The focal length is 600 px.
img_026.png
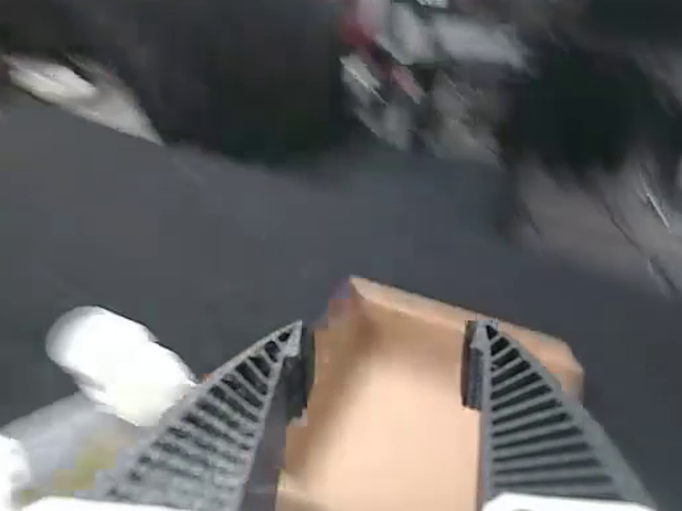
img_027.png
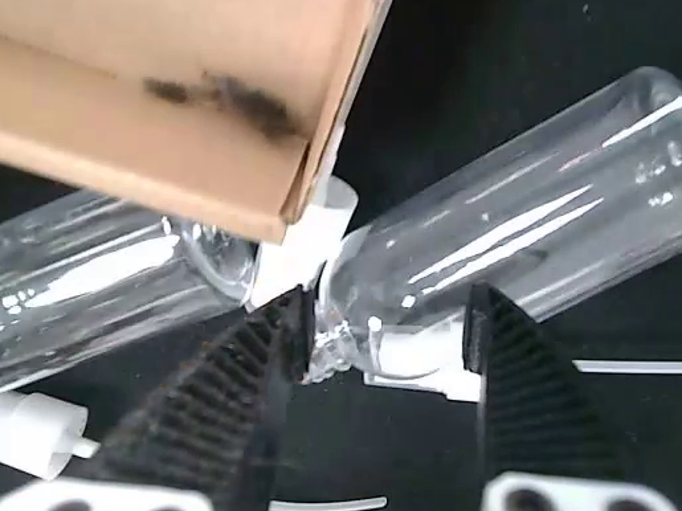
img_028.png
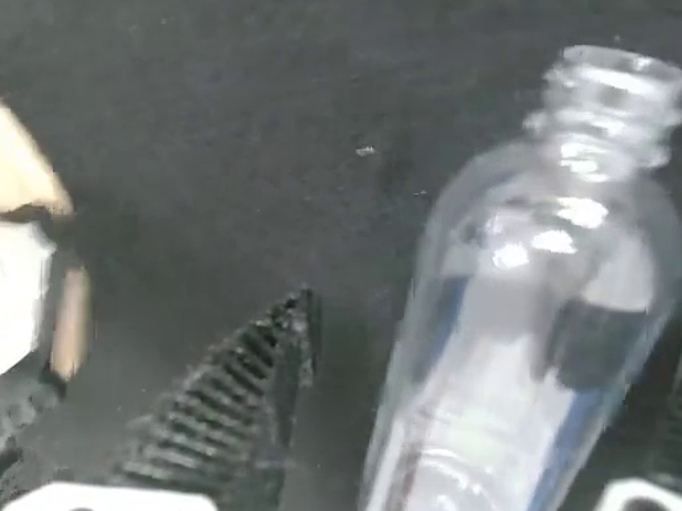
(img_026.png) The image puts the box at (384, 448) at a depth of 37.2 cm.
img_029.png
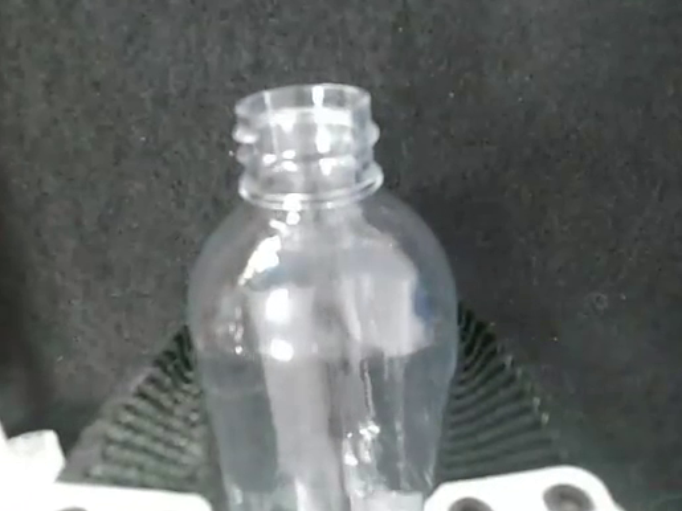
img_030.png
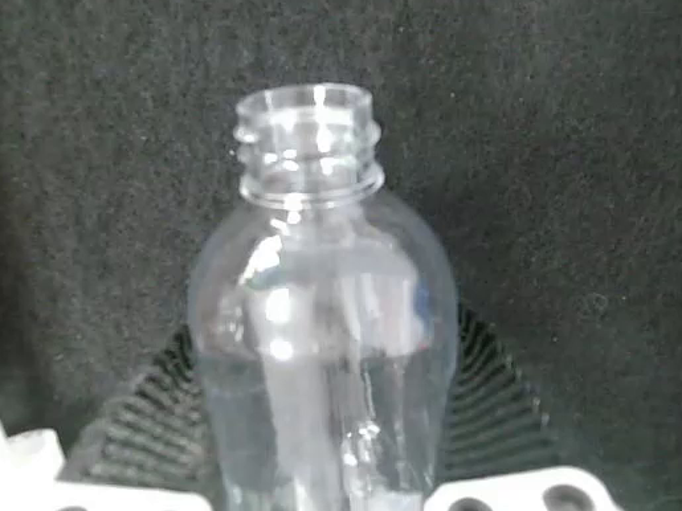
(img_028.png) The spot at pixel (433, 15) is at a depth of 11.3 cm.
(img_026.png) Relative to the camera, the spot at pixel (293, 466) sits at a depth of 36.7 cm.
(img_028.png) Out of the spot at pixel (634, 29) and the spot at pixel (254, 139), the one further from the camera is the spot at pixel (254, 139).
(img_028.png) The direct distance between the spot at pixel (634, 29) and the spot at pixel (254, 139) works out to 8.0 cm.
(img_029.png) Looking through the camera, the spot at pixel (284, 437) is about 9.7 cm away.
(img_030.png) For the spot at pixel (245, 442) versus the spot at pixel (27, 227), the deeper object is the spot at pixel (27, 227).
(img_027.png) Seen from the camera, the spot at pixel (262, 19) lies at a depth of 14.4 cm.
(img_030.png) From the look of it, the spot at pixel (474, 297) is 13.6 cm from the camera.
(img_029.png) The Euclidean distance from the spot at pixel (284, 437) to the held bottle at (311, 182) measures 4.1 cm.
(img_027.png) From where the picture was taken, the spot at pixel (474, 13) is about 14.5 cm away.
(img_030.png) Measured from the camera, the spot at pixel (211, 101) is 12.8 cm away.
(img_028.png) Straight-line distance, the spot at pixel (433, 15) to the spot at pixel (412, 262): 5.5 cm.
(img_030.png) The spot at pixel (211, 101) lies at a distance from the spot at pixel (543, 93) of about 7.1 cm.
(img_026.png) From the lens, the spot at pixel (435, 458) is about 36.5 cm away.
